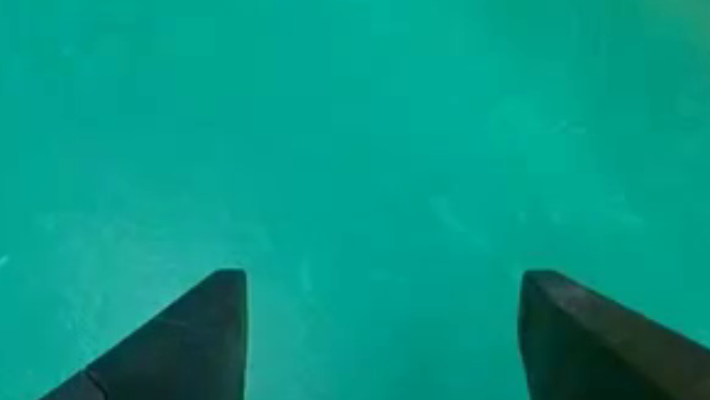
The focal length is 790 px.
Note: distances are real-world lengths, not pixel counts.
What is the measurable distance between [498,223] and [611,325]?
0.462 feet

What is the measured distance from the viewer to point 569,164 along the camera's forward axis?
0.234 m

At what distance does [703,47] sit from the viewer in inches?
9.56

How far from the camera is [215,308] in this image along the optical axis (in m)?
0.092

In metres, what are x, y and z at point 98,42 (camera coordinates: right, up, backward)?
(-0.084, 0.052, -0.256)

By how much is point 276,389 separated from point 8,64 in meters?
0.138

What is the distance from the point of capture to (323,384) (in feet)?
0.723

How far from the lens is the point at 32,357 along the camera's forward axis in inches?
8.94

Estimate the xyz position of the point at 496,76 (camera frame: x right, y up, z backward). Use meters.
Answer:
(0.043, 0.038, -0.244)

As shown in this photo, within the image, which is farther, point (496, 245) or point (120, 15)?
point (120, 15)

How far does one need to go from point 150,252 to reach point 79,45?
76 mm

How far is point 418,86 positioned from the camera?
245 millimetres

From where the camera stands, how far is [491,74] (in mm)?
244

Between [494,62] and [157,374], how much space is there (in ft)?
0.626

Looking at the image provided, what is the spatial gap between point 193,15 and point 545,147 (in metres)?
0.119

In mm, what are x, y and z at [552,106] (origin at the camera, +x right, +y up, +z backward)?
(59, 28, -240)

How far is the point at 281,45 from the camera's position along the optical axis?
251 millimetres

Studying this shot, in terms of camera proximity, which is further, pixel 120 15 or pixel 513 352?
pixel 120 15

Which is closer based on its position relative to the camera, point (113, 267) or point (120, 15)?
point (113, 267)

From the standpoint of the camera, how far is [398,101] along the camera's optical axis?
24.4 centimetres

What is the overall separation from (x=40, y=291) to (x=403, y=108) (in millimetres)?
122
